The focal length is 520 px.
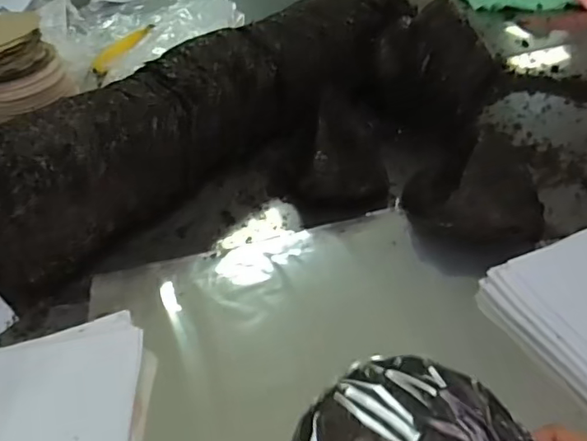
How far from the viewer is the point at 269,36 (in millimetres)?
791

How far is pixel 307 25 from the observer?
0.806 meters

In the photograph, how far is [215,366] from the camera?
0.561m

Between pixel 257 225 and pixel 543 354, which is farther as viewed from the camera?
pixel 257 225

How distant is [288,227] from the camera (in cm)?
71.7

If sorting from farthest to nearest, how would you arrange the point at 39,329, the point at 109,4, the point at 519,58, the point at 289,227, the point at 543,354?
1. the point at 109,4
2. the point at 519,58
3. the point at 289,227
4. the point at 39,329
5. the point at 543,354

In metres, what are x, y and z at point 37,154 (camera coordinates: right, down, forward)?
(-0.302, -0.078, 0.580)

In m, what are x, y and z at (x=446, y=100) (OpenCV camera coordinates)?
(0.225, -0.181, 0.799)

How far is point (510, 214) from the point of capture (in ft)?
2.208

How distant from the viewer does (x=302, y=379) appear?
54.3 centimetres

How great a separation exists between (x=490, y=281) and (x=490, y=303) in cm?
2.4

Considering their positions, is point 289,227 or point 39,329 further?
point 289,227

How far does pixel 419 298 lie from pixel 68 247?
0.421 meters

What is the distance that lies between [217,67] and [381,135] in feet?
0.987

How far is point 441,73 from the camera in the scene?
789 millimetres

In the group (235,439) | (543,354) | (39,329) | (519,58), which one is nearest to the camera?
(235,439)

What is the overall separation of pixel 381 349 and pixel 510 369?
0.126m

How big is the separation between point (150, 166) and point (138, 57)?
489mm

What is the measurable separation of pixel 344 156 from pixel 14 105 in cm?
55.3

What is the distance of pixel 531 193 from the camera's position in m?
0.726

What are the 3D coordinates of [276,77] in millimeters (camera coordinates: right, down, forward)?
(-28, -218, 782)

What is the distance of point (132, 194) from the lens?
0.658 m

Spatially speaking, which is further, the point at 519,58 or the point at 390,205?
the point at 519,58
